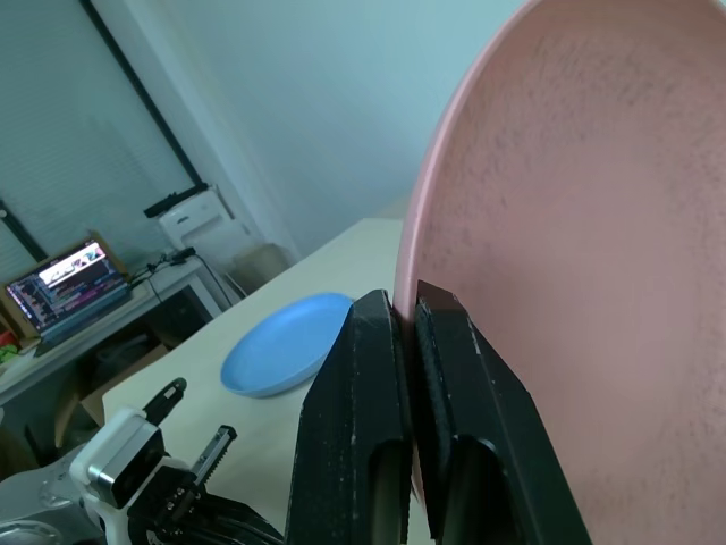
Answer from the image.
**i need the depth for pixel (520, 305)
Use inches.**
4.8in

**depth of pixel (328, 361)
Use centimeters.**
7.0cm

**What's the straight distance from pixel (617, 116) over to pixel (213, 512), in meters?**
0.298m

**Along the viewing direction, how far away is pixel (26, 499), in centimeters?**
29.5cm

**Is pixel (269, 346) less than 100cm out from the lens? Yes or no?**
Yes

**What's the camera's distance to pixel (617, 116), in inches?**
5.5in

